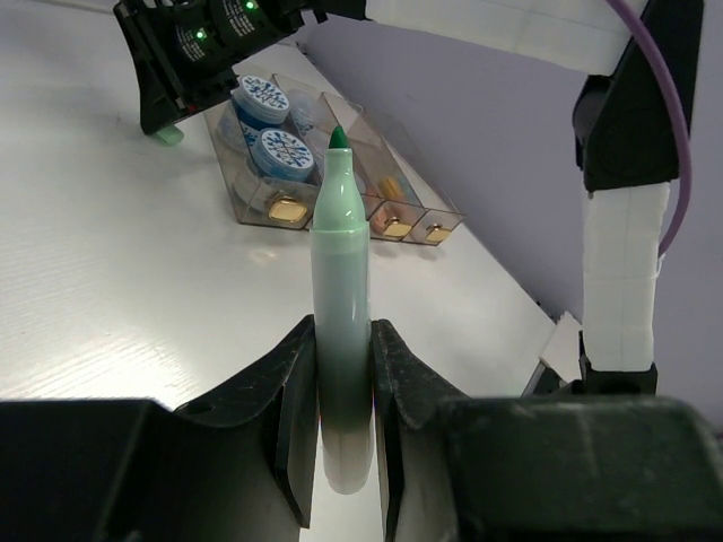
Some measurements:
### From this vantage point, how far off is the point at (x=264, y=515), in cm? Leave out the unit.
7.7

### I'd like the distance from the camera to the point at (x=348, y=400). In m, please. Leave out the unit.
0.124

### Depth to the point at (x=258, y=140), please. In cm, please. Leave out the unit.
43.6

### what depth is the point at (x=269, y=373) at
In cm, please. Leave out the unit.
9.5

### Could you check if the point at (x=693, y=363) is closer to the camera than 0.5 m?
No.

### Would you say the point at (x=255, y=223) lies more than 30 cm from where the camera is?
Yes.

